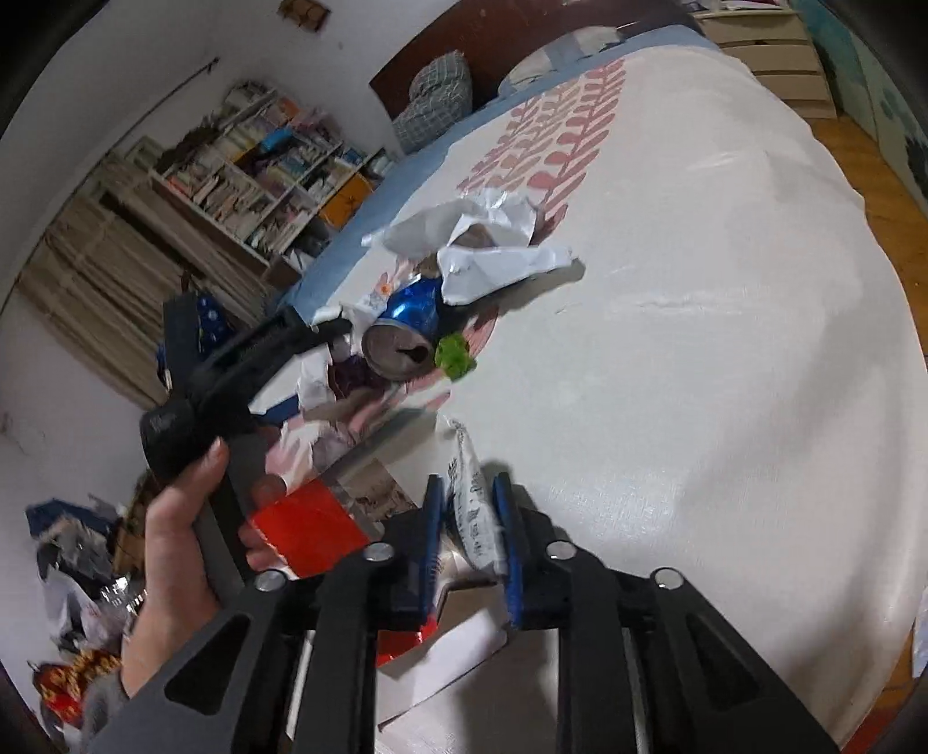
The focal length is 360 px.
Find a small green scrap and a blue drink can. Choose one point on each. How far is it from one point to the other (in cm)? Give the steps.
Small green scrap: at (456, 357), depth: about 19.9 cm
Blue drink can: at (405, 330), depth: about 21.9 cm
Gap in the image plane: about 3.7 cm
Depth gap = 21.9 - 19.9 = 2.0 cm
Distance = sqrt(gap in the image plane^2 + depth gap^2) = sqrt(3.7^2 + 2.0^2) = 4.2 cm
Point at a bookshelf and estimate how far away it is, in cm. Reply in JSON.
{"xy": [261, 169], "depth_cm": 175.2}
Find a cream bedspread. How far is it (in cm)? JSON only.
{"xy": [724, 347], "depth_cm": 10.4}
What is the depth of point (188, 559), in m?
0.133
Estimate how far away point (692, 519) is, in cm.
8.4
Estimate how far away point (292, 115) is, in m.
1.809
